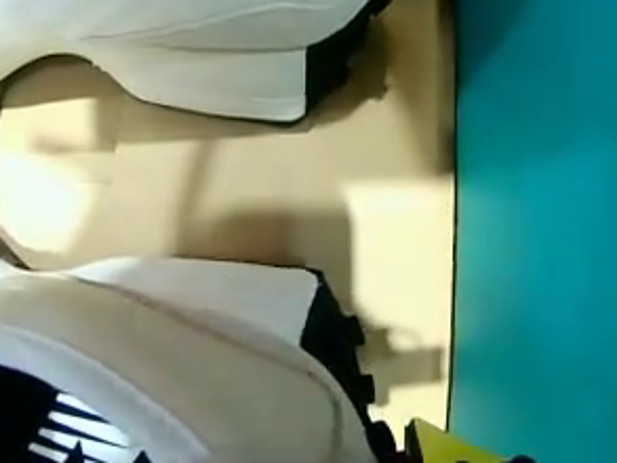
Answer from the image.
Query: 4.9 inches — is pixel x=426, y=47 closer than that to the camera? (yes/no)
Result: No.
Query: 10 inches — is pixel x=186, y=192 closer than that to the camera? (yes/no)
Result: Yes.
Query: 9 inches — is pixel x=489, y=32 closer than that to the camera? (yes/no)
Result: Yes.
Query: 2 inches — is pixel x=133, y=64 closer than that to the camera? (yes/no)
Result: No.
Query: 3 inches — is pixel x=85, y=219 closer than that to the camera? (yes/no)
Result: No.
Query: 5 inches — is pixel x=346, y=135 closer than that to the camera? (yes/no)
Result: No.
